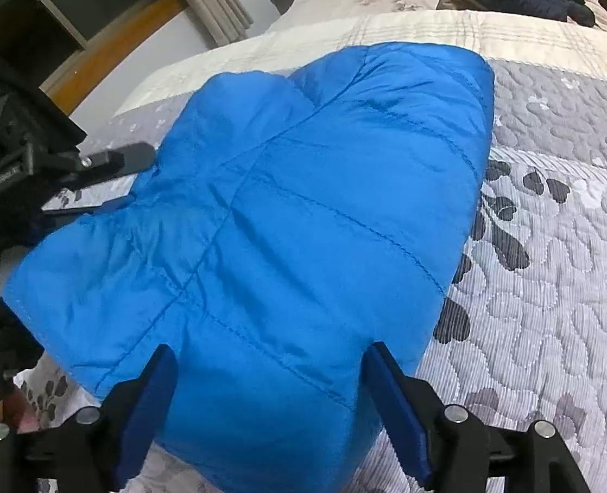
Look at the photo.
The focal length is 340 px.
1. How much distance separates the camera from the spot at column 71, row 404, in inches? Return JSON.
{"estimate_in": 9.6}
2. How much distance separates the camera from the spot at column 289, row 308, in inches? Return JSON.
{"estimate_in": 4.9}
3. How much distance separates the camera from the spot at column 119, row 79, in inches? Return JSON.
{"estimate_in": 52.1}
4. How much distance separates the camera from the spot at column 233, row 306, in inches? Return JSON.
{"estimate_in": 5.0}
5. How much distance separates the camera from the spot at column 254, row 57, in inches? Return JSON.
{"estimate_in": 19.3}
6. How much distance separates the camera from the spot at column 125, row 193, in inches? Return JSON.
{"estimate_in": 15.7}
